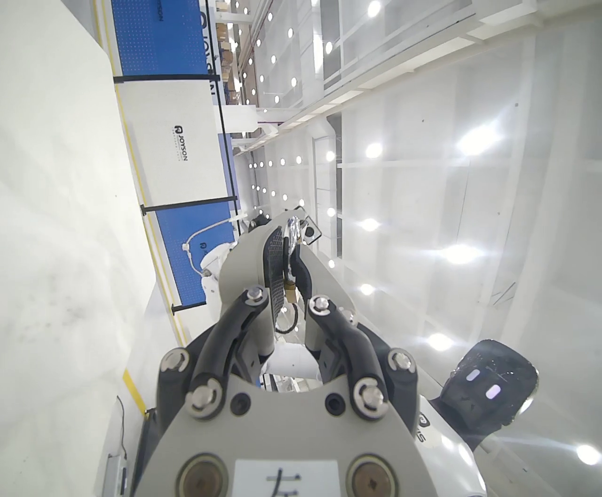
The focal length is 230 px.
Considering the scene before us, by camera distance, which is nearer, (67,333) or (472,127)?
(67,333)

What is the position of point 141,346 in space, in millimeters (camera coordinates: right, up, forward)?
(-1452, -936, 2081)

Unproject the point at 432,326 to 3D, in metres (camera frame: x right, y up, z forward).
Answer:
(2.675, -1.493, 4.202)

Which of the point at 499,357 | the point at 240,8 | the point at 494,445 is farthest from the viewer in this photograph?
the point at 240,8

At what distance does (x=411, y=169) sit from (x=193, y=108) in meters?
3.530

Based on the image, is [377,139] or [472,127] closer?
[472,127]

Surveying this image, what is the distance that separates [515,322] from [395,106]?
4.058 m

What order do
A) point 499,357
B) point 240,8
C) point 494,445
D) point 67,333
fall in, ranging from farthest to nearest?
point 240,8 > point 494,445 > point 499,357 > point 67,333

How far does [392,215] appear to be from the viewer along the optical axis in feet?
14.353

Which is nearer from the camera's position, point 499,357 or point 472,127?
point 499,357

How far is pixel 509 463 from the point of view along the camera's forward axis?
2799 mm

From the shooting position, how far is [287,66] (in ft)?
17.931

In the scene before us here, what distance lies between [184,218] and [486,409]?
3.089m

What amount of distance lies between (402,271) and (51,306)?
4906mm

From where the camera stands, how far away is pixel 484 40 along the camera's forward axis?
2572 millimetres

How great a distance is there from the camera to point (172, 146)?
250.8cm

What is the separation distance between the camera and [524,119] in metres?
2.615

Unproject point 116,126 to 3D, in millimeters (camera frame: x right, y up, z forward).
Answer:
(-405, 279, 490)

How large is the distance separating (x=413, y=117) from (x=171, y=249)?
4.356 meters

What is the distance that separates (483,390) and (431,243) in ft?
13.038

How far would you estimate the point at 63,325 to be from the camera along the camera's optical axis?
23.8 cm

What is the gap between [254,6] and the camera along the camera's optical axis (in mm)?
5287

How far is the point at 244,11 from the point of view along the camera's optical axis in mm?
5465
